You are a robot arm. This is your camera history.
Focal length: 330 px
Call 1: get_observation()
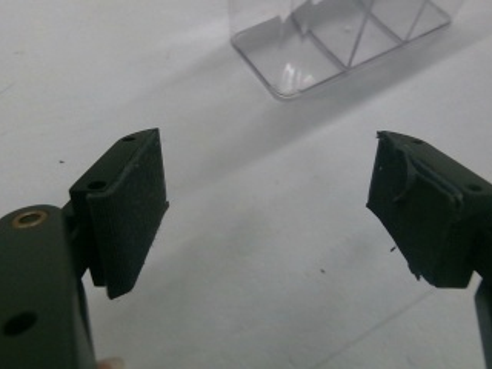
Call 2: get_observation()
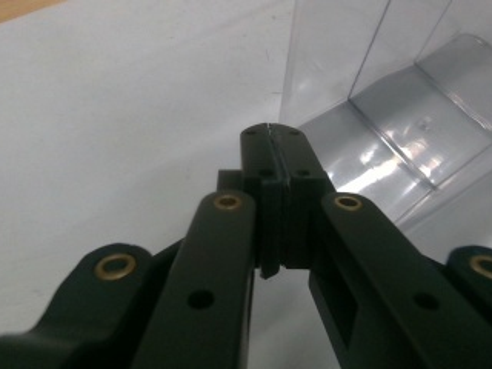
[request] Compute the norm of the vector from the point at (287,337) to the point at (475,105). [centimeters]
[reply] 13.2 cm
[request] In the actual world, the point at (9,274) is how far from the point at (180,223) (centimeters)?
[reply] 6.0 cm
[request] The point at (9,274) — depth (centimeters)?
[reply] 11.3 cm
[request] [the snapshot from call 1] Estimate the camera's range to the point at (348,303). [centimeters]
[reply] 12.8 cm
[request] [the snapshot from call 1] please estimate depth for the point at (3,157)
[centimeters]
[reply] 15.6 cm
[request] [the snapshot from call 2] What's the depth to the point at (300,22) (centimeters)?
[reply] 17.2 cm
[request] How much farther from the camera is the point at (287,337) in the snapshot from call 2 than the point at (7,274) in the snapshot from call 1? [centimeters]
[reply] 4.8 cm
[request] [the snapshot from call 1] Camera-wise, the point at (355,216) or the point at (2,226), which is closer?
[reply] the point at (2,226)
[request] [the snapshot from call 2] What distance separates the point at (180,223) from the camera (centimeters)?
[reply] 12.3 cm
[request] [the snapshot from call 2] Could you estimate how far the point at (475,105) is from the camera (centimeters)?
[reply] 15.0 cm
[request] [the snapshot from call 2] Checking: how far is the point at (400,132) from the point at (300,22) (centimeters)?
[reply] 7.8 cm
